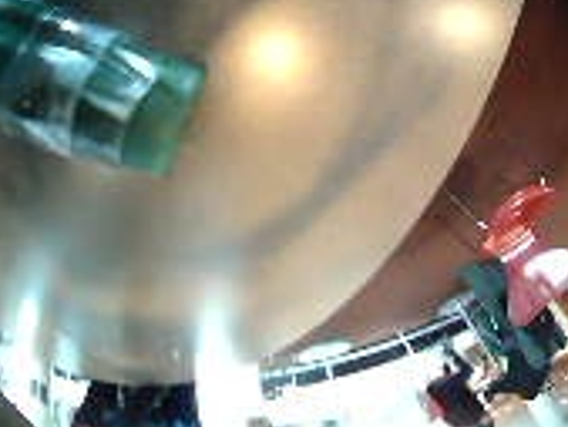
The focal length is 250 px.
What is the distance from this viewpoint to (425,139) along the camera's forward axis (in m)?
0.09

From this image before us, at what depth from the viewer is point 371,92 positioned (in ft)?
0.25

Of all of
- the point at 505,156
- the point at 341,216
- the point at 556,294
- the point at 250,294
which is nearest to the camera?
the point at 341,216

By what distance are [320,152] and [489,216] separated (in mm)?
1896

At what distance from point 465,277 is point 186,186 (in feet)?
8.29

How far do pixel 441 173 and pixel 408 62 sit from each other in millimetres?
62

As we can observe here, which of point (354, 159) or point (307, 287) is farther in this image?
point (307, 287)

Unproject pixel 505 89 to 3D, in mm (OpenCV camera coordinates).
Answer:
(964, -545, 737)

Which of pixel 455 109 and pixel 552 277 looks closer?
pixel 455 109

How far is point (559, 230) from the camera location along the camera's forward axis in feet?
5.76

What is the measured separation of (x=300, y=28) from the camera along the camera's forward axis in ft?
0.20

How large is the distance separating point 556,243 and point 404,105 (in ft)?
12.61

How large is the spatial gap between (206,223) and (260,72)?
0.07 meters

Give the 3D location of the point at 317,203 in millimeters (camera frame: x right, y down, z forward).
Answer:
(14, -4, 110)

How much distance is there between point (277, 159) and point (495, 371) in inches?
133.64

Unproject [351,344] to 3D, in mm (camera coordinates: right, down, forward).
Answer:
(668, 1503, 2675)

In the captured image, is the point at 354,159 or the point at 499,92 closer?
the point at 354,159

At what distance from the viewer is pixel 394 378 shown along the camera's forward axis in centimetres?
266.0

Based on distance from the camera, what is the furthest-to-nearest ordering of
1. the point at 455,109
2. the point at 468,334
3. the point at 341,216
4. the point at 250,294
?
1. the point at 468,334
2. the point at 250,294
3. the point at 341,216
4. the point at 455,109

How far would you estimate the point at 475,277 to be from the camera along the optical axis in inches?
71.46

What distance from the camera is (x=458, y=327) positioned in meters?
2.69

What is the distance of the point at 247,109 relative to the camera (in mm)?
79

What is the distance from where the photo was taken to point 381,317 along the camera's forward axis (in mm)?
2261
